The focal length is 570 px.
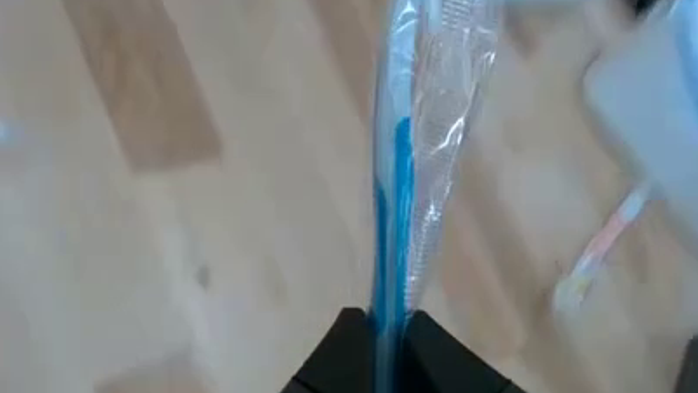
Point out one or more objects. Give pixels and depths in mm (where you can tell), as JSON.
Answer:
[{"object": "blue toothbrush", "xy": [404, 148]}, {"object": "handle", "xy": [382, 313], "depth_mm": 100}]

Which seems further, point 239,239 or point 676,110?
point 676,110

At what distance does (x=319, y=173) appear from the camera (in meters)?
0.29

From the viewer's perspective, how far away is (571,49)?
1.589ft

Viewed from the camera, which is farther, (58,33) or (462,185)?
(462,185)

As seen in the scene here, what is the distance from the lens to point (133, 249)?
0.728 ft

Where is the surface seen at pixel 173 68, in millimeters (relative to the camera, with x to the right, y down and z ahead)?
(-82, -59, 266)

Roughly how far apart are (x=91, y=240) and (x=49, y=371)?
5.1cm

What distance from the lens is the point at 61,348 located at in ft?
0.64

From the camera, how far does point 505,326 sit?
31.7 centimetres

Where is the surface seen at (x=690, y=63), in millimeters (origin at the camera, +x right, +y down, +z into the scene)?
(253, -98, 434)

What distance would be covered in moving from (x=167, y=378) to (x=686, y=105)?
15.52 inches

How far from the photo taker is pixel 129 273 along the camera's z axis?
217 mm

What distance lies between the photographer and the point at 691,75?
1.423 feet

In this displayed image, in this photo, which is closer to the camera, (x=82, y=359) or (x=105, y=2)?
(x=82, y=359)

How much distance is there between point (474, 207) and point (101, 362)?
225mm

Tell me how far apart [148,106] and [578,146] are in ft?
1.04

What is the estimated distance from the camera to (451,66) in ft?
0.46
